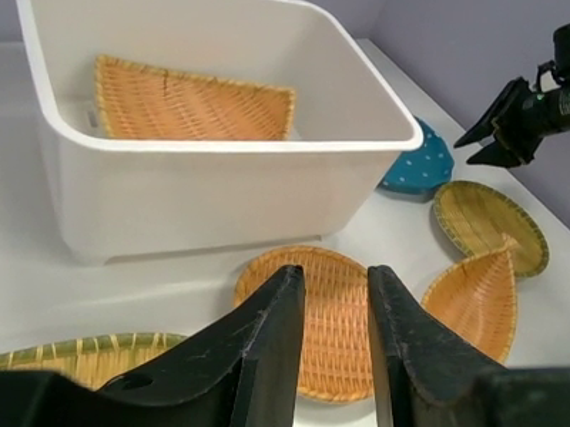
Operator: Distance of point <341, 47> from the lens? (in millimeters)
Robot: 650 mm
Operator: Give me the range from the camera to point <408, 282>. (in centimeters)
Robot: 63.7 cm
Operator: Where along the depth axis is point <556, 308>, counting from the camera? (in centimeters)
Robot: 68.7 cm
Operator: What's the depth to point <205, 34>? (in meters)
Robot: 0.648 m
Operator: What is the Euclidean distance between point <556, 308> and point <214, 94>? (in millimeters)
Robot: 508 mm
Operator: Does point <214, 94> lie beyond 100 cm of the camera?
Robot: no
